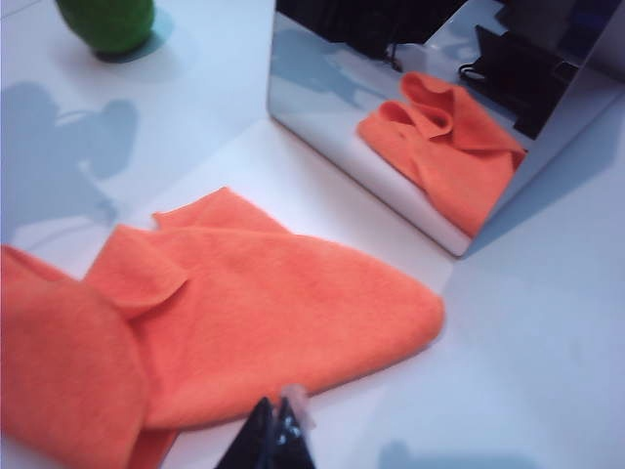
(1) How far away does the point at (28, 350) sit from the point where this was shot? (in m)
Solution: Maybe 0.235 metres.
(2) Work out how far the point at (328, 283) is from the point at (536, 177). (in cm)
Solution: Roughly 17.5 centimetres.
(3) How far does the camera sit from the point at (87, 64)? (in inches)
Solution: I'd estimate 16.4 inches.
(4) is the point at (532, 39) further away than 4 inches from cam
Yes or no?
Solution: yes
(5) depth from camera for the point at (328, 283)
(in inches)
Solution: 10.8 inches or so.
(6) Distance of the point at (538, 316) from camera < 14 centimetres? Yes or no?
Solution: no
